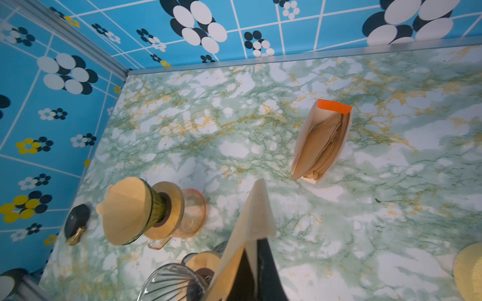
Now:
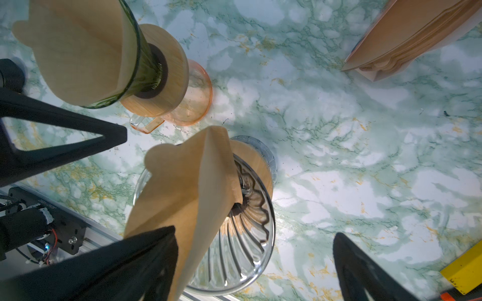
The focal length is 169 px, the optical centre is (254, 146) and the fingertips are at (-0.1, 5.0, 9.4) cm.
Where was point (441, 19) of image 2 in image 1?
[329, 146]
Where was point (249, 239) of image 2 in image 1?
out of view
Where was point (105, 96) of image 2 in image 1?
[131, 238]
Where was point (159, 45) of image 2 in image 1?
[167, 192]
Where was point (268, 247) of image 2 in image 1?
out of view
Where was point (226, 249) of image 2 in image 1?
out of view
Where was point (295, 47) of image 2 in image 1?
[258, 168]
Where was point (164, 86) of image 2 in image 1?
[169, 216]
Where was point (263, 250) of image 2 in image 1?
out of view
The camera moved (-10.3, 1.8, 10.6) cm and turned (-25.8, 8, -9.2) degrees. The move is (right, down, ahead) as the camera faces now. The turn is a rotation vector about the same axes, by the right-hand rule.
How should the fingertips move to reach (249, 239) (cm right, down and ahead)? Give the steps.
Match in image 1: out of view, so can't triangulate
Estimated depth ≈ 13.4 cm
Right of the camera ≈ -0.5 cm
Down from the camera ≈ 7.0 cm
From the fingertips = (right, down, depth) - fingertips = (-0.5, 7.0, 13.4) - (-0.1, 5.0, 9.4) = (-0.4, 2.0, 4.0) cm
Would closing now pinch that exact spot? no
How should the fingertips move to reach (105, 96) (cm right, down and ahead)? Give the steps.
Match in image 1: (131, 238)
Lens distortion: small, but non-square pixels can throw off triangulation
Estimated depth ≈ 13.3 cm
Right of the camera ≈ -11.9 cm
Down from the camera ≈ -3.7 cm
From the fingertips = (right, down, depth) - fingertips = (-11.9, -3.7, 13.3) - (-0.1, 5.0, 9.4) = (-11.8, -8.7, 3.9) cm
Would closing now pinch that exact spot? no
